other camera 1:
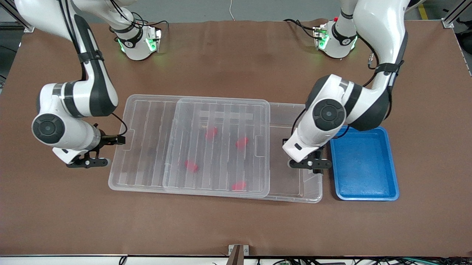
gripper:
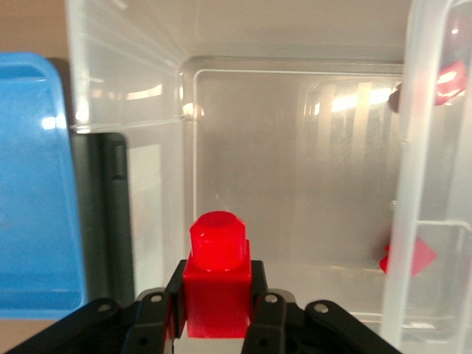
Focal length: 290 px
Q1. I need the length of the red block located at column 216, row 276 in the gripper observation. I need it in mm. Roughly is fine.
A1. Best guess, 58 mm.

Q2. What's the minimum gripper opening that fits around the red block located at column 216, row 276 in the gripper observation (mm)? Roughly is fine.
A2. That'd be about 30 mm.

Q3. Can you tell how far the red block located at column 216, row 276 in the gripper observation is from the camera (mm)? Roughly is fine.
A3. Close to 125 mm.

